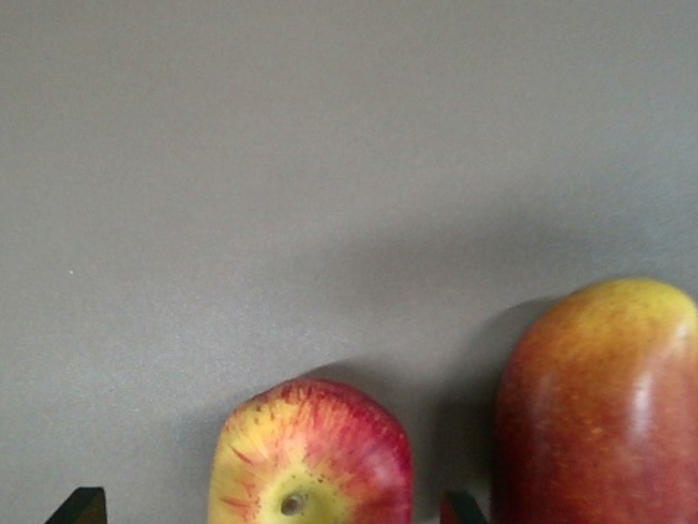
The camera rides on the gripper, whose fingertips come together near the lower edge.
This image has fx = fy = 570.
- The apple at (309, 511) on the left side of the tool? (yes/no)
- no
